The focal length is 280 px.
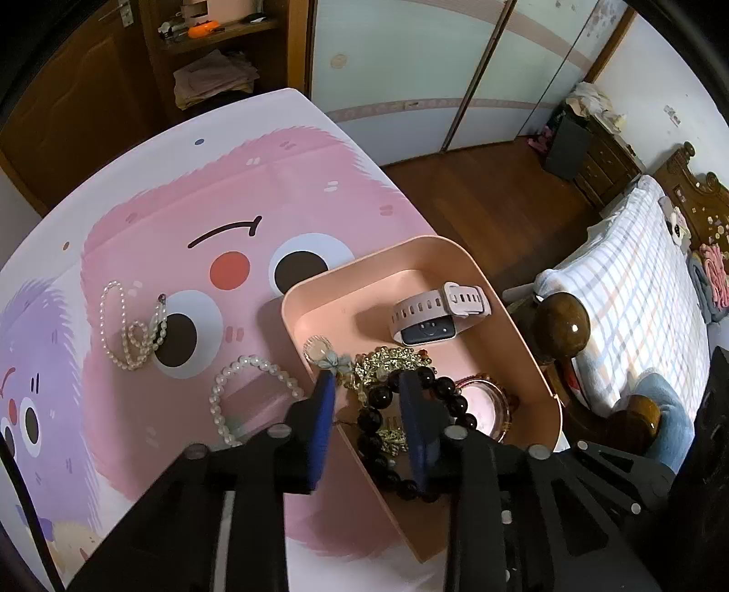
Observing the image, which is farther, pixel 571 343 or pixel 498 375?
pixel 571 343

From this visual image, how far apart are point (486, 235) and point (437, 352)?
1.113m

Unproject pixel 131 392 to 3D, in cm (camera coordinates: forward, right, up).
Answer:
(15.5, -17.8, -6.4)

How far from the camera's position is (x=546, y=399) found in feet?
0.511

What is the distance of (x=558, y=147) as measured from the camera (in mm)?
1278

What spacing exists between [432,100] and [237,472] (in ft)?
4.077

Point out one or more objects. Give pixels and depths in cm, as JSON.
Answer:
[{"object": "tray", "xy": [537, 378], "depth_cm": 15.8}]

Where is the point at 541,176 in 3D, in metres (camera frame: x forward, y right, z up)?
(1.415, 1.172, 0.870)

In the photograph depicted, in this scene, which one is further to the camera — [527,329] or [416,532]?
[527,329]

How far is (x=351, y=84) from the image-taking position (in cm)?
65.7

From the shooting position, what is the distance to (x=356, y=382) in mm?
179

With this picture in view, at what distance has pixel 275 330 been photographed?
19.1 cm

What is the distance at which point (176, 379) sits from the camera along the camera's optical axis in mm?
166

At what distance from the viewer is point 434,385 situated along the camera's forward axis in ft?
0.556

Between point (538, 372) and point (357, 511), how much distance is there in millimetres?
152

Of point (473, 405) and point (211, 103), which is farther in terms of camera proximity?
point (211, 103)

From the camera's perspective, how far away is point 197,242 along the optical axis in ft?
0.676

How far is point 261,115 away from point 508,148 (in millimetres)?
1805
